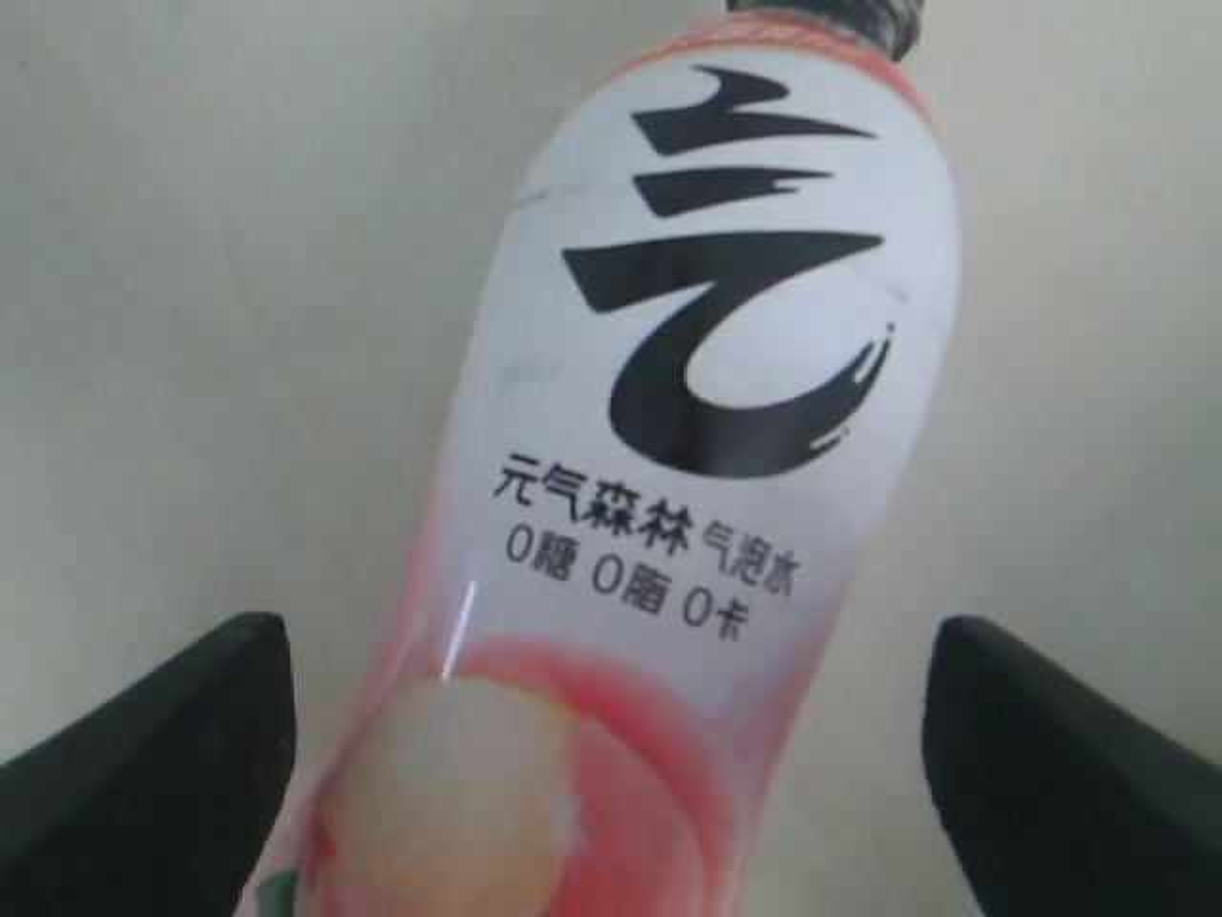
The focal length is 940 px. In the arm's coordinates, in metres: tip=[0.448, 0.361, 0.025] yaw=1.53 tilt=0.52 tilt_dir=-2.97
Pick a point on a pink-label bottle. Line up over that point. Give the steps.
Pink-label bottle: pixel (707, 480)
Going straight down, the gripper lands at: (620, 684)
Error right in the picture: about 0.011 m
Error up in the picture: about 0.025 m
Picture right, in the arm's axes = (cos(yaw), sin(yaw)) = (cos(1.53), sin(1.53)) = (0.041, 0.999)
Picture up, in the arm's axes = (-sin(yaw), cos(yaw)) = (-0.999, 0.041)
Move = error right * picture right + error up * picture up = 0.011 * (0.041, 0.999) + 0.025 * (-0.999, 0.041) = (-0.025, 0.012) m
Goal = tip + move = (0.448, 0.361) + (-0.025, 0.012) = (0.423, 0.373) m
Distance to move = sqrt((-0.025)^2 + 0.012^2) = 0.028 m
Lined up already (within 0.02 m)? 0.028 >= 0.02, so no
